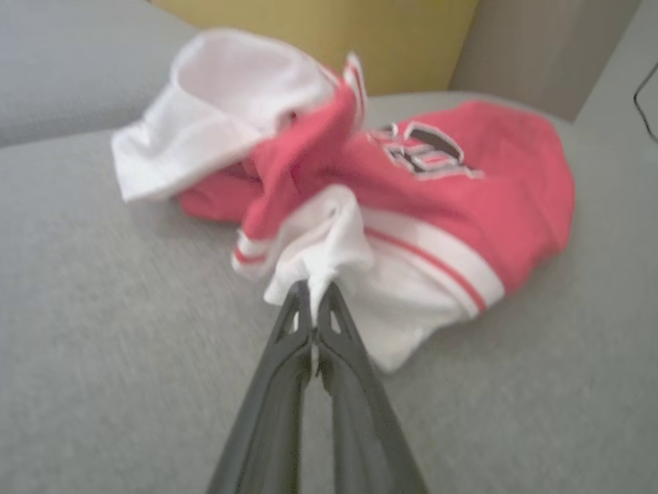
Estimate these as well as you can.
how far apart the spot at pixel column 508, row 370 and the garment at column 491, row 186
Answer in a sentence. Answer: My estimate is 9.3 cm.
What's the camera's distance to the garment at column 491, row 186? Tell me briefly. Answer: Close to 18.3 cm.
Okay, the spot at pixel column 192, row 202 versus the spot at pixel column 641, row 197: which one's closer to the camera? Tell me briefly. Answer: Going with the spot at pixel column 192, row 202.
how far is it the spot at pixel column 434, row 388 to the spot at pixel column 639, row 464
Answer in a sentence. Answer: It comes to 9.4 cm.
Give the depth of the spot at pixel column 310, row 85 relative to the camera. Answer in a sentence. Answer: That's 18.7 cm.
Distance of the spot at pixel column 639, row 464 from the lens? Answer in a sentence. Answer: The depth is 13.6 cm.
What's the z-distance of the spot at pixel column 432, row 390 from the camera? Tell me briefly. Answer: Roughly 13.8 cm.
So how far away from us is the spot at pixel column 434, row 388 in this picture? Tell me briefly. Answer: 13.8 cm, roughly.
